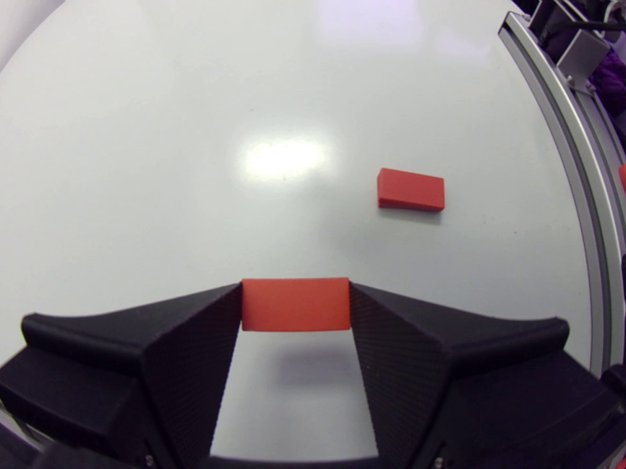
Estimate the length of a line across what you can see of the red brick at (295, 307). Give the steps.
Real span ≈ 2.7 cm
Opposite edges: (295, 278), (295, 332)
Apparent span = 332 − 278 = 54 px
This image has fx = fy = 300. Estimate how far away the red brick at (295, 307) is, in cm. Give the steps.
Distance from the camera = focal length × real span / apparent span = 300 × 2.7 / 54 = 15.0 cm
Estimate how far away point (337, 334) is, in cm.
15.2
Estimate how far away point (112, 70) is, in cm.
24.7
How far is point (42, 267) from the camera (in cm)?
17.6
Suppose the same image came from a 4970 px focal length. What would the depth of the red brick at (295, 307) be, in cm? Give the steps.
Distance from the camera = focal length × real span / apparent span = 4970 × 2.7 / 54 = 248.5 cm
